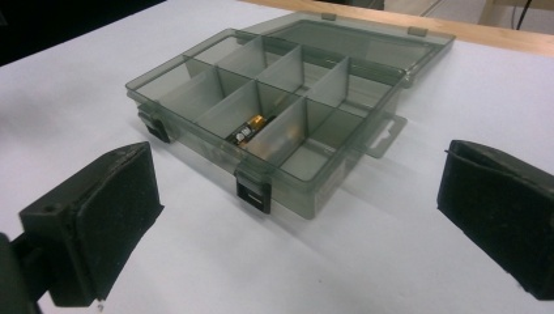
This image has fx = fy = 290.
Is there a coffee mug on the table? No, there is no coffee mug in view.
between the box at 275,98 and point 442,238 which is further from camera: The box at 275,98
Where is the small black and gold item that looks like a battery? It is inside one of the compartments of the clear grey plastic box.
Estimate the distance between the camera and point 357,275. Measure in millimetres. ~154mm
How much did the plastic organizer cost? The photo can't tell how much the organizer cost.
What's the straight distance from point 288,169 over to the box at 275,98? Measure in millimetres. ~58mm
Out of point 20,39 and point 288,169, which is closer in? Point 288,169
